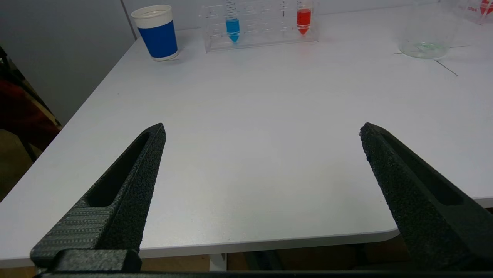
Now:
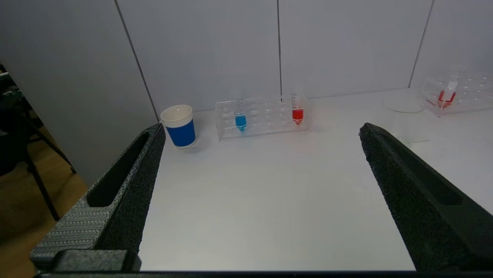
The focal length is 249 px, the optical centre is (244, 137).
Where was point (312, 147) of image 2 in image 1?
[321, 55]
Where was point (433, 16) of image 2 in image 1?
out of view
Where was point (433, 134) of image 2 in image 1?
[474, 40]
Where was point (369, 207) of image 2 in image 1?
[396, 108]
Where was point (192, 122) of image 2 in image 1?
[171, 24]
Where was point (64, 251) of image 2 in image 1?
on the gripper
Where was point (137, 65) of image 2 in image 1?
out of view
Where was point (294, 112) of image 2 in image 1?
[299, 14]
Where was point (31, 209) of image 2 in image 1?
[13, 161]
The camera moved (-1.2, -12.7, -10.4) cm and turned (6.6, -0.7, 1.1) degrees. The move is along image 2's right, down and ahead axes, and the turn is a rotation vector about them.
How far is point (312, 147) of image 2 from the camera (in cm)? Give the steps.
Same point in image 1: (321, 55)
Lens distortion: small
With the camera's turn undone = (321, 55) rotated by (-6.6, 0.7, -1.1) degrees = (321, 84)
Parallax in y = 84 - 147 = -63 px
Pixels from centre = 84 - 137 = -53 px
Depth = (focal length * move down - pixels from centre * move ahead) / parallax = (249 * (-12.7) - (-53) * (-10.4)) / (-63) = (-3162.3 - 551.2) / (-63) = -3713.5 / (-63) = 58.9 cm
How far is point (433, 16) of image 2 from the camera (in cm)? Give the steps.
Same point in image 1: out of view, so can't triangulate
Estimated depth: about 65.5 cm
